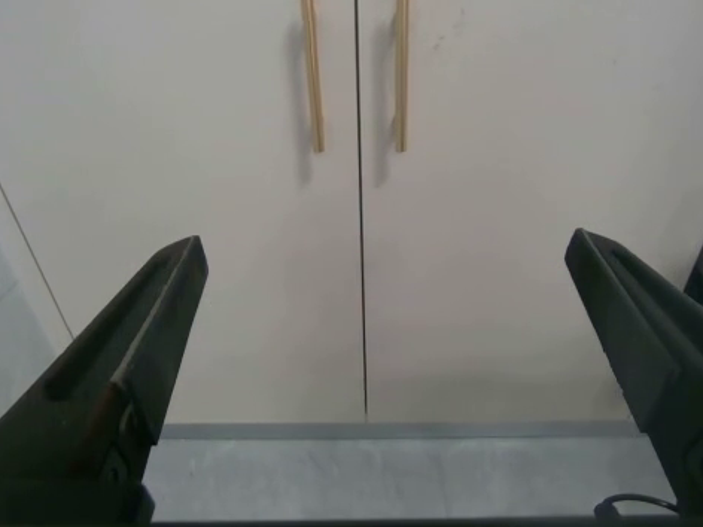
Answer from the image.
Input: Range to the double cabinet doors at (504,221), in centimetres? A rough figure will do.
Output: 51 cm
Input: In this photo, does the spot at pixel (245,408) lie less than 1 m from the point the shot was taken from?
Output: yes
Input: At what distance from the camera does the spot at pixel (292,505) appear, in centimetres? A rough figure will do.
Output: 73 cm
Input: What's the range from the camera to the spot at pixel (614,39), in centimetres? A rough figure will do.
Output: 41 cm
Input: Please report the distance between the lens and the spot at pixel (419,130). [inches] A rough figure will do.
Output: 18 in
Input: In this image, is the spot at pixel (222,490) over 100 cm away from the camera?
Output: no
